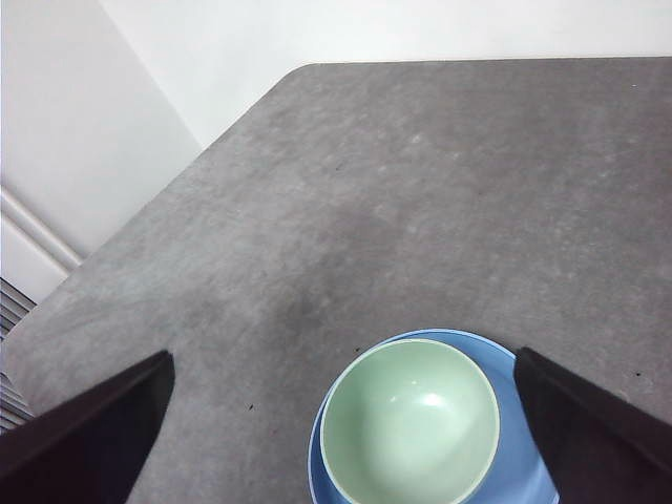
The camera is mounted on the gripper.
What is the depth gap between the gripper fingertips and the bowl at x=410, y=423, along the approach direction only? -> The bowl at x=410, y=423 is 21.8 centimeters ahead.
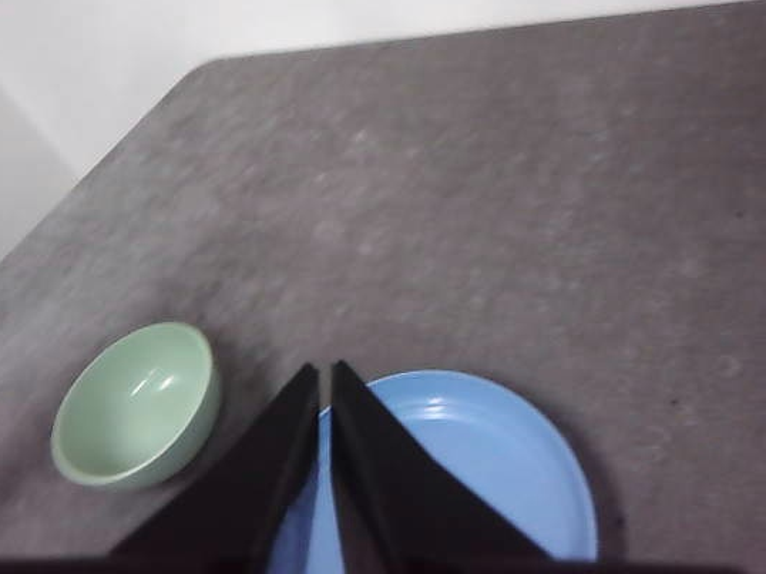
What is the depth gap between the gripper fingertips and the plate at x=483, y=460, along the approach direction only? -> The plate at x=483, y=460 is 21.8 centimeters ahead.
